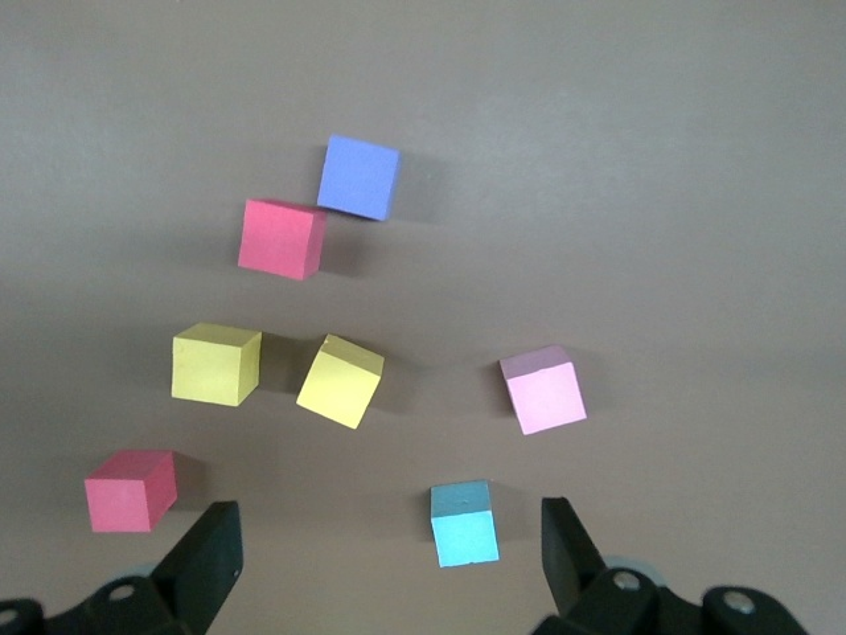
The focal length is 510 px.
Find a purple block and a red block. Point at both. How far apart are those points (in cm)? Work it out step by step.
Purple block: at (542, 380), depth ≈ 47.6 cm
Red block: at (130, 490), depth ≈ 50.5 cm
Offset in the image plane ≈ 41.8 cm
Depth offset = 50.5 − 47.6 = 2.9 cm
Total distance = √(offset in the image plane² + depth offset²) = √(41.8² + 2.9²) = 41.9 cm
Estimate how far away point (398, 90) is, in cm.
47.4
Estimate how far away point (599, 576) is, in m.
0.111
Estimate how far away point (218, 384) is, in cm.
47.9
